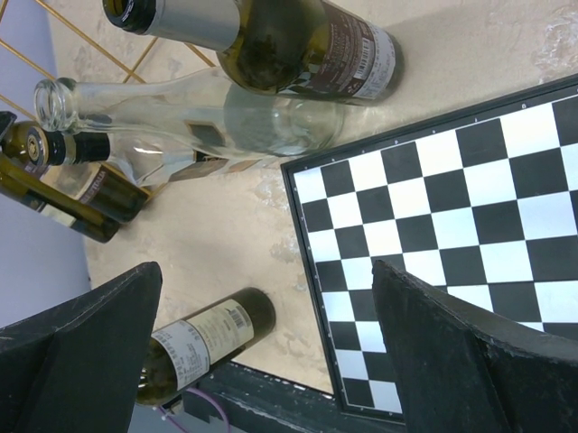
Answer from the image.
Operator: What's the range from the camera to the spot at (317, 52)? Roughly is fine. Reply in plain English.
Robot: The spot at (317, 52) sits about 26 cm away.
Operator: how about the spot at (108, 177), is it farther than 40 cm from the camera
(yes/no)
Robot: yes
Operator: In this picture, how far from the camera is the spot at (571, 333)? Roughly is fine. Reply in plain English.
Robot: The depth is 33 cm.
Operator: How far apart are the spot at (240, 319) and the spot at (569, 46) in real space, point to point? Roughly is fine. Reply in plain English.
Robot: They're about 42 cm apart.
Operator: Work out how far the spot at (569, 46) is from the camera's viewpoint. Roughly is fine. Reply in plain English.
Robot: I'd say 32 cm.
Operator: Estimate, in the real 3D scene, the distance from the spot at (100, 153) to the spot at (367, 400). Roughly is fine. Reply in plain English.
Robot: That's roughly 39 cm.
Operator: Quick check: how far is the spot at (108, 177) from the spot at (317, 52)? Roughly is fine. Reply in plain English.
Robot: approx 44 cm
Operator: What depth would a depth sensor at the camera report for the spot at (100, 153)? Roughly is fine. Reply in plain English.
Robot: It's about 30 cm away.
